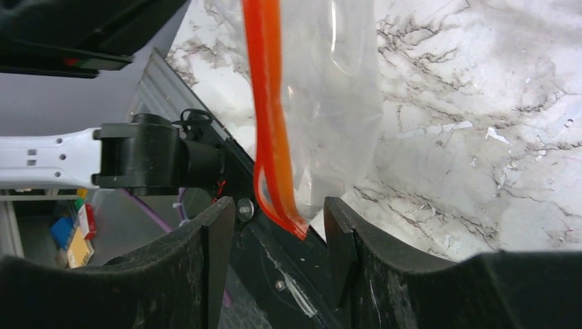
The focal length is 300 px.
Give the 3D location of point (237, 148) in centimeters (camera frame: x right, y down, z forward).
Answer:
(-7.5, -2.4, 40.1)

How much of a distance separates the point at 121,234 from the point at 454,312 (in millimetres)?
662

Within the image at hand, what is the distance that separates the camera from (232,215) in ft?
0.466

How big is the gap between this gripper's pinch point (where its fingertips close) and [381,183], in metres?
0.161

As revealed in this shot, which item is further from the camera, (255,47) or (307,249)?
(307,249)

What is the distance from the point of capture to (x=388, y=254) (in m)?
0.077

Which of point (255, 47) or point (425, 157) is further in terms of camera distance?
point (425, 157)

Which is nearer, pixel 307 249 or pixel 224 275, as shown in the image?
pixel 224 275

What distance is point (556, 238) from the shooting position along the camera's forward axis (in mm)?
205

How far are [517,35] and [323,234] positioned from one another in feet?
0.785

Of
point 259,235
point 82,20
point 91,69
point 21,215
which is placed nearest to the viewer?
point 82,20

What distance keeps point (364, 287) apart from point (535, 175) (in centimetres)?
21.4

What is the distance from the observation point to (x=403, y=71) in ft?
0.904

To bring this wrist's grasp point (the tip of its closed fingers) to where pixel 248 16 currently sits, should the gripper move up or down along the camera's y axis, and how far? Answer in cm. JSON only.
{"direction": "up", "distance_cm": 6.7}

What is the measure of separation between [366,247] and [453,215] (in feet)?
0.647

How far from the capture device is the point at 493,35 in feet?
0.769

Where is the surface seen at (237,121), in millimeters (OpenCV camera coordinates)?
(-77, -61, 406)

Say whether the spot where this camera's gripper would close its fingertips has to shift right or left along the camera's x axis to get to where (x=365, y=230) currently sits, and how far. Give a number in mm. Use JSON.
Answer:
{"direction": "right", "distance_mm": 31}

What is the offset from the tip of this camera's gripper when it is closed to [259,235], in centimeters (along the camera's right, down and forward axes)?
(-3.5, 6.7, 21.8)

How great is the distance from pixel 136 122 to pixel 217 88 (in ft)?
0.493

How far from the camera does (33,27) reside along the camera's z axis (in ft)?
0.251

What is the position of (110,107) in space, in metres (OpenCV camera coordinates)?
(-0.351, -0.114, 0.566)

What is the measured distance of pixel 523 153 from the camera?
219 millimetres

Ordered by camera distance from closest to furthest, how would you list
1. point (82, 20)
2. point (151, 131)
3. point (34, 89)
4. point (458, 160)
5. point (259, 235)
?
point (82, 20) → point (458, 160) → point (151, 131) → point (259, 235) → point (34, 89)

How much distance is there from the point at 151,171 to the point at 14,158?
124 millimetres

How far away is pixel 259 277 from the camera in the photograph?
0.361m

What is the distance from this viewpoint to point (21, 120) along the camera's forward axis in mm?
484
